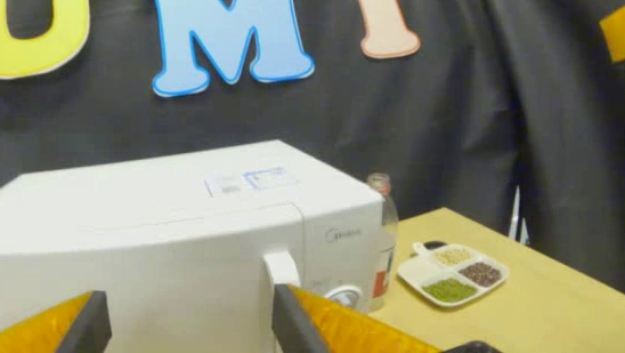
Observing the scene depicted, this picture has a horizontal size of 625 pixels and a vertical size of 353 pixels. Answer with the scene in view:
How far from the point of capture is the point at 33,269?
22.1 centimetres

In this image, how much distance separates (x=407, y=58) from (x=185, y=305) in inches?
32.91

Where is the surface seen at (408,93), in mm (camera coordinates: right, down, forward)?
(255, -224, 887)

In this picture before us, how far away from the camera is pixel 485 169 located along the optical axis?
100.3 cm

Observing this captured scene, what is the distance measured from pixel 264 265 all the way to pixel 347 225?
8.0cm

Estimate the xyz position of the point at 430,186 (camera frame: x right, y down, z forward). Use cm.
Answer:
(32.3, 3.8, 95.5)

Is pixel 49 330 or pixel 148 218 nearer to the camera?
pixel 49 330

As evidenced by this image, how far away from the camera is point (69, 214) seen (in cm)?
29.3

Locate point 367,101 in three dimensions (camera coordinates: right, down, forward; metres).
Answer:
(0.139, -0.196, 0.854)

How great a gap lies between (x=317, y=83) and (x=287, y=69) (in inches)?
3.17

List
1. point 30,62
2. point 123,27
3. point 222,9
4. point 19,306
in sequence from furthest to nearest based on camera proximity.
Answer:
point 222,9 > point 123,27 > point 30,62 > point 19,306

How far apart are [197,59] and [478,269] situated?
27.99 inches

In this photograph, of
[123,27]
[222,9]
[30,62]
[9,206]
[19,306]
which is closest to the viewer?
[19,306]

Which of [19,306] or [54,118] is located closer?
[19,306]

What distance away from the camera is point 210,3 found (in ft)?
2.20

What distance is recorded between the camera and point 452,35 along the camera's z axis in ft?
3.06

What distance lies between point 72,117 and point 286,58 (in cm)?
47.8

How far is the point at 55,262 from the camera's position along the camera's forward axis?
0.746 ft

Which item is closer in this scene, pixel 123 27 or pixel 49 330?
pixel 49 330

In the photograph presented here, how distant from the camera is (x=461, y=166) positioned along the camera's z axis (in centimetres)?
97.5

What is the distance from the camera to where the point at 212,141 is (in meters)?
0.72

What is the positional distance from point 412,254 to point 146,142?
0.58 m

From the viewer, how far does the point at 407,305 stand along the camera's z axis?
0.54 meters
